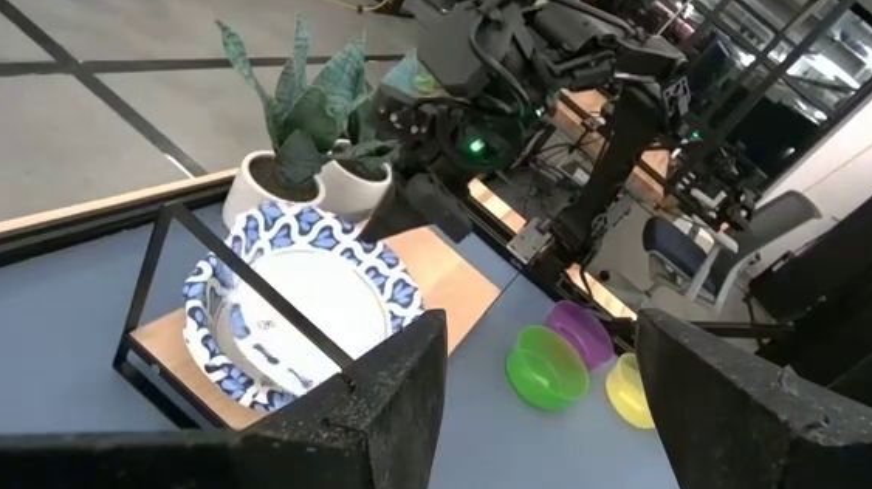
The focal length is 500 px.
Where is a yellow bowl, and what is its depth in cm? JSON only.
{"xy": [624, 387], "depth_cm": 76.9}
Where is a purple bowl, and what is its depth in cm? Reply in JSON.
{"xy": [570, 322], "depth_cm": 81.3}
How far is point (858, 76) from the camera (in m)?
4.381
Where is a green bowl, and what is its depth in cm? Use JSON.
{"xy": [545, 365], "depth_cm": 68.0}
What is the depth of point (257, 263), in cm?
43.8
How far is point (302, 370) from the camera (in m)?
0.393
